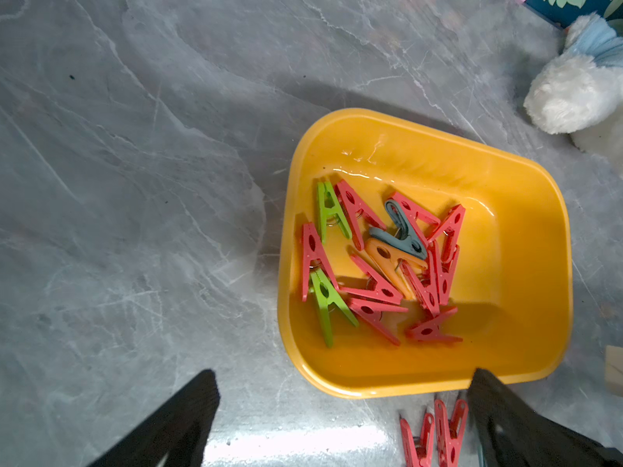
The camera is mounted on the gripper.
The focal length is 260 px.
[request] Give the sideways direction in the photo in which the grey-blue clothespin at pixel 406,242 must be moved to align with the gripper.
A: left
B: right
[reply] A
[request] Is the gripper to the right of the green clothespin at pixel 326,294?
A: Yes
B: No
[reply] A
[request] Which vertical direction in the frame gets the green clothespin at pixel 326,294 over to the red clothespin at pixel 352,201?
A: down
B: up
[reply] B
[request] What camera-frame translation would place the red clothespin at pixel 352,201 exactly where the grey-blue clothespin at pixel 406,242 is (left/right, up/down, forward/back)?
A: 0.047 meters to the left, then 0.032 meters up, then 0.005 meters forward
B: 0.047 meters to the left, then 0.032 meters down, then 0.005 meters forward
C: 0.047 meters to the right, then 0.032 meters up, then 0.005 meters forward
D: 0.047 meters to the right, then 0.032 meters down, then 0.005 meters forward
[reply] D
